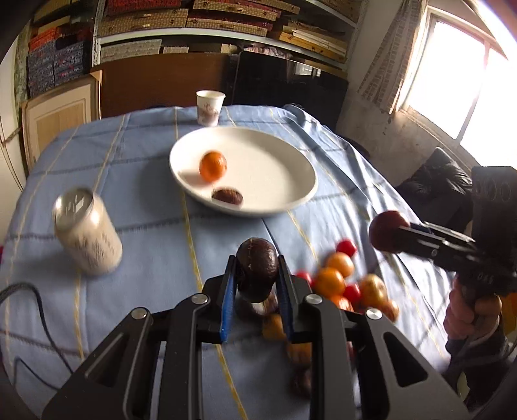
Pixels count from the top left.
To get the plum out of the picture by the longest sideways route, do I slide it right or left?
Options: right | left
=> left
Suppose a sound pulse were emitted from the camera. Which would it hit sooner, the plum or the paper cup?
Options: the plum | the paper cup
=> the plum
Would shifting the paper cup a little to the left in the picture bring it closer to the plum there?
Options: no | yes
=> no
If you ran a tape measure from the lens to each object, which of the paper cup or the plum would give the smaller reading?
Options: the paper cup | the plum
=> the plum
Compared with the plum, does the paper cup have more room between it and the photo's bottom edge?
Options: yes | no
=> yes
